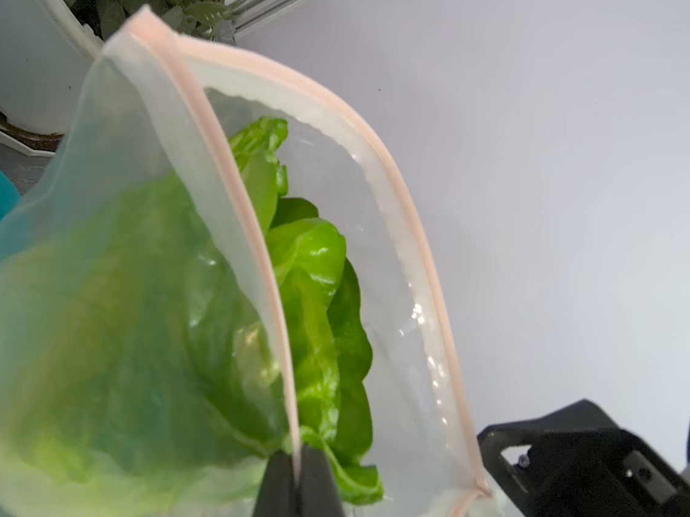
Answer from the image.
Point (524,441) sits 17.8 cm from the camera.
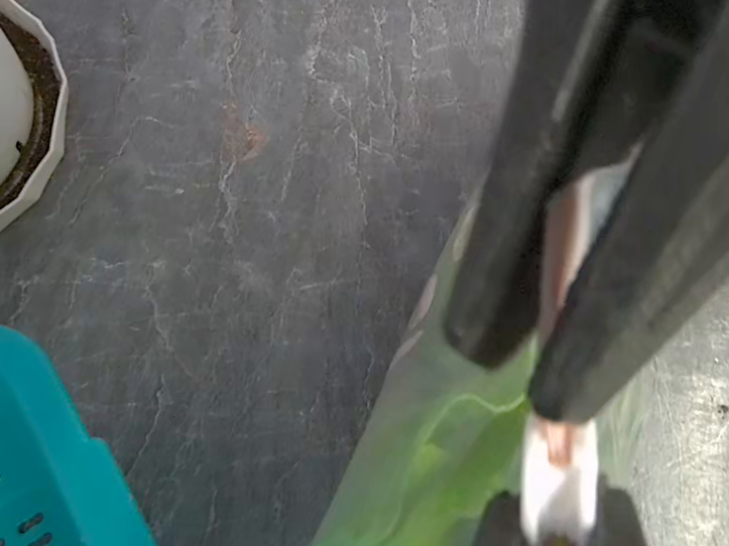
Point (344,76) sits 42.5 cm from the camera.
